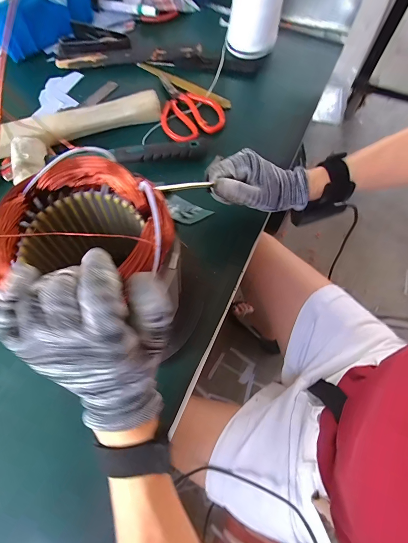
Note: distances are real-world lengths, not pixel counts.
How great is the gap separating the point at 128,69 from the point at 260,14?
241 mm

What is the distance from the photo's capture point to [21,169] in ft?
1.236

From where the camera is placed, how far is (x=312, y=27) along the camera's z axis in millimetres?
556

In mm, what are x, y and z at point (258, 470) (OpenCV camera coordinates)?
(83, 311, 429)

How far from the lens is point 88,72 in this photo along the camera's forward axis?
511 millimetres

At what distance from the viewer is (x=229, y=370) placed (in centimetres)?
101.7

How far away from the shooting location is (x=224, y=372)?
1018mm

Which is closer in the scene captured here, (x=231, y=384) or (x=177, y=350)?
(x=177, y=350)

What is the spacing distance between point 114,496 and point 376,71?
1.927 meters

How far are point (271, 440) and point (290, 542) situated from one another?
13.6cm

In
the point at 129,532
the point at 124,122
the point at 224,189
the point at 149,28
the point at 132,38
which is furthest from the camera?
the point at 149,28

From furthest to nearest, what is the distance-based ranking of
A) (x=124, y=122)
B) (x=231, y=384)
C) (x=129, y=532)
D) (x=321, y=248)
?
(x=321, y=248) → (x=231, y=384) → (x=124, y=122) → (x=129, y=532)

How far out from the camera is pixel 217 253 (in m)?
0.442

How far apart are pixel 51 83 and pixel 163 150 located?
10.92 inches

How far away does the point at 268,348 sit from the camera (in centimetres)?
103.6

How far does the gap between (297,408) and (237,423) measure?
0.105 m

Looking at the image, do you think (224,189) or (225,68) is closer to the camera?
(224,189)

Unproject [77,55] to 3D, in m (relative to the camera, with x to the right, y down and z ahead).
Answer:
(-0.228, -0.386, 0.510)

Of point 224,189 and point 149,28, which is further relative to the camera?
point 149,28

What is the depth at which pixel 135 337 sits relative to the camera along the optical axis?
0.584 ft

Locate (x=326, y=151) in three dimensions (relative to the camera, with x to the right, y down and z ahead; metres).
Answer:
(0.605, -0.596, 1.490)

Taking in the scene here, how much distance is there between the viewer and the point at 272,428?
45.7 cm

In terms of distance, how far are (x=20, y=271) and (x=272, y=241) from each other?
1.668 feet
